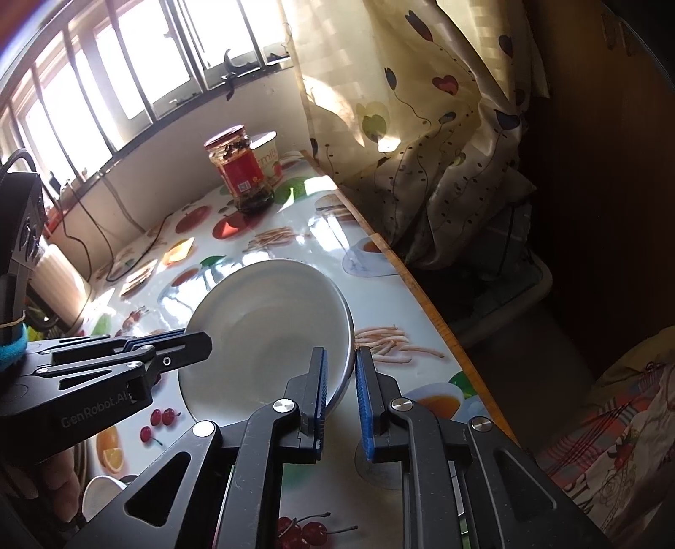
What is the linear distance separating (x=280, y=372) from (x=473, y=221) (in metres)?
0.411

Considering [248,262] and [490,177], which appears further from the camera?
[490,177]

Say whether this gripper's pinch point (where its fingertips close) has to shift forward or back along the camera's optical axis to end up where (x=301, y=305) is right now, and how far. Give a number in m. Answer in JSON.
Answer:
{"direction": "forward", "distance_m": 0.031}

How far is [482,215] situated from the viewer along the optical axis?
15.66 inches

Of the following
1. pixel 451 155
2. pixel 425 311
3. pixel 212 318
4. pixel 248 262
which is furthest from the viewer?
pixel 451 155

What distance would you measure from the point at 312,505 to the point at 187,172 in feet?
2.161

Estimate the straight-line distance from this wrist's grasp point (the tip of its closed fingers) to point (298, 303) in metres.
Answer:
0.048

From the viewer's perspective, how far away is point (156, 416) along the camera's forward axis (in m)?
0.191

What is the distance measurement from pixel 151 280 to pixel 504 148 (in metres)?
0.615

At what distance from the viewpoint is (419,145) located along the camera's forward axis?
1.264 feet

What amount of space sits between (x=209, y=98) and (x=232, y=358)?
56.7 centimetres

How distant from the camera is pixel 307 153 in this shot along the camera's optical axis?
51.1 cm

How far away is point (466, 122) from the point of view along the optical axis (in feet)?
1.150

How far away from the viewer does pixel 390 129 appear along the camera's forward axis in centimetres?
36.2

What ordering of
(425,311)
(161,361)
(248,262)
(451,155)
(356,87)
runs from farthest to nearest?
1. (451,155)
2. (356,87)
3. (248,262)
4. (425,311)
5. (161,361)

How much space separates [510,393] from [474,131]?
69.2cm

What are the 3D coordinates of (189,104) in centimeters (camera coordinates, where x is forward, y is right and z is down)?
(40.1, -32.9, -40.7)

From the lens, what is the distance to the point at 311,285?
0.153 meters

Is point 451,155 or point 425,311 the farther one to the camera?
point 451,155

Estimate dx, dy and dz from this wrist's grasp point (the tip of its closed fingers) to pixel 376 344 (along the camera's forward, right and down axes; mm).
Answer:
(61, 28, 7)

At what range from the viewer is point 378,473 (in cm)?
13.2

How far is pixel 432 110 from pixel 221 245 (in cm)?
41.9

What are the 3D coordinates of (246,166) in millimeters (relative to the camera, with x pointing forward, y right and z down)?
(325, -129, -171)

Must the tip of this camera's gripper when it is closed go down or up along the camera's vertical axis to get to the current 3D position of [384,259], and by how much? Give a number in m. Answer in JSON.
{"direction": "up", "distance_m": 0.062}

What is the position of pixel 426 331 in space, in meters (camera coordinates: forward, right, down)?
(0.186, 0.067, 0.033)

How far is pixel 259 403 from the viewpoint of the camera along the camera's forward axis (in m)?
0.145

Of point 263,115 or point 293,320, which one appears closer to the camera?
point 293,320
